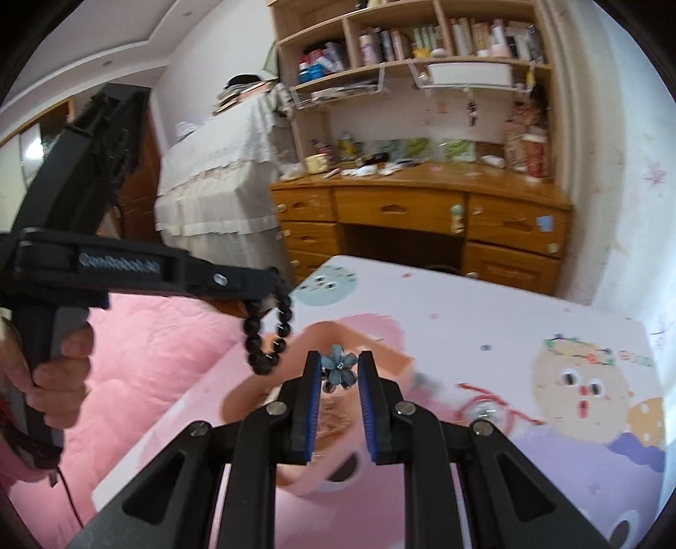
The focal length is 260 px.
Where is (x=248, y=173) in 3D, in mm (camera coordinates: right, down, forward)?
(-435, -565, 1096)

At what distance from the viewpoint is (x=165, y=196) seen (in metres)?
1.693

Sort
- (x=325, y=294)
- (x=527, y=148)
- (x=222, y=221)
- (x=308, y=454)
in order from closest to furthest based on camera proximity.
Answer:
(x=308, y=454)
(x=325, y=294)
(x=527, y=148)
(x=222, y=221)

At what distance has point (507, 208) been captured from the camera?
1.999 feet

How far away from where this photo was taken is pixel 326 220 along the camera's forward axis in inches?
40.46

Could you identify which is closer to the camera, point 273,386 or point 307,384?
point 307,384

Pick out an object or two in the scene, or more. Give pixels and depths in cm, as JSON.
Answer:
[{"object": "flower", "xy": [338, 368], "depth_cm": 12.0}]

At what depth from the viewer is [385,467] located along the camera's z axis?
19.9 cm

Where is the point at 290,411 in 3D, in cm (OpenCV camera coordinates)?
(-1.5, 3.8, 7.5)

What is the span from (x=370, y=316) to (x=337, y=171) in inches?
32.86

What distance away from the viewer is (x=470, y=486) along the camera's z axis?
0.157 feet

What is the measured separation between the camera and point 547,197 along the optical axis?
1.744ft

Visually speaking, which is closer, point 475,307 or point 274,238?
point 475,307

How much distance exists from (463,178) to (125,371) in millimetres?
1197

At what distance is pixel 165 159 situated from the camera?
1729 mm

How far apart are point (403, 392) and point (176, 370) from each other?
542 millimetres

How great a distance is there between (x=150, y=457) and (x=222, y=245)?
4.402ft

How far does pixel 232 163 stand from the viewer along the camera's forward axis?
1124 mm
